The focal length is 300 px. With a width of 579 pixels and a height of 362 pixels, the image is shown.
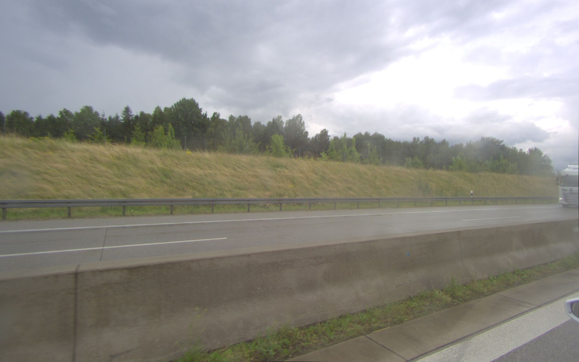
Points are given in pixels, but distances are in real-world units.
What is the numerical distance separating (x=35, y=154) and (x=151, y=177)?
20.9 ft

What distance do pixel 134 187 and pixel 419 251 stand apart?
17.5m

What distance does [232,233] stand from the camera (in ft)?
29.8

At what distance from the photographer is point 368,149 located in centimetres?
3637

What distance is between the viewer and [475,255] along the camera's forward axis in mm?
4707

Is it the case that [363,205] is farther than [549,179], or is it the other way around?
[363,205]

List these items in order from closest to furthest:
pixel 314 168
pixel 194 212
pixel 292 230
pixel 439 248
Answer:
1. pixel 439 248
2. pixel 292 230
3. pixel 194 212
4. pixel 314 168

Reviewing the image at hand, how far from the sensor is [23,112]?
73580 mm

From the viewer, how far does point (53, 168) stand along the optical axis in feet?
55.2

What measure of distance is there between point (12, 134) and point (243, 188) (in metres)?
14.2

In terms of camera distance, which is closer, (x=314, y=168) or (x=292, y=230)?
(x=292, y=230)

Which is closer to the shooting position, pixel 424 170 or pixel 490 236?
pixel 490 236

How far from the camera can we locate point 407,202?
952 inches

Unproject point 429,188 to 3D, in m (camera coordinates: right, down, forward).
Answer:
(14.19, 0.50, 30.54)

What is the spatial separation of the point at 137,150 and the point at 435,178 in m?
30.9

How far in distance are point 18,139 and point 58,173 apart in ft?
14.2

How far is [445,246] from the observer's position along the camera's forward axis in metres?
4.48

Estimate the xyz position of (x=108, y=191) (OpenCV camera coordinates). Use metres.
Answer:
(-10.42, 0.43, 16.89)

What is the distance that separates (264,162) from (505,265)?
21.6 metres

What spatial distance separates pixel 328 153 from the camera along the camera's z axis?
35.6 meters

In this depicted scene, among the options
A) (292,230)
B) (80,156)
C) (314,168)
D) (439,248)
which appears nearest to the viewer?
(439,248)

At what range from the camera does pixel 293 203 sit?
61.4 ft

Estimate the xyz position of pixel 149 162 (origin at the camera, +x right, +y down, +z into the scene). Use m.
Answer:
(-9.68, -1.36, 20.17)
